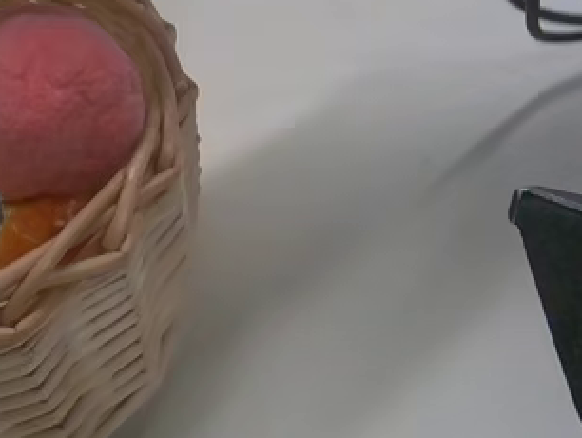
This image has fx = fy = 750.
> Find the distance between the surface at (392, 358) and the camera. A rough figure will do. Answer in a sentence.
It's 28 centimeters away.
> Report the depth value at the surface at (349, 423). A rough figure will do. Tell me briefly.
Depth: 27 centimeters.
> what is distance of the surface at (354, 385) to the camera
A rough figure will do. Tell me briefly.
Roughly 27 centimeters from the viewpoint.
> Measure the surface at (392, 149) to the surface at (404, 12), straight line. A rough figure will do. Answer in a sentence.
It's about 11 centimeters.
> Range to the surface at (162, 229)? A rough figure will do. Tell me briefly.
Maybe 20 centimeters.
> Report the depth value at the surface at (219, 336). A rough figure will do. Tell me briefly.
Roughly 28 centimeters from the viewpoint.
> How much larger is the depth of the surface at (404, 12) than that of the surface at (392, 149)? A rough figure will do. Tell me briefly.
Looks like 7 centimeters.
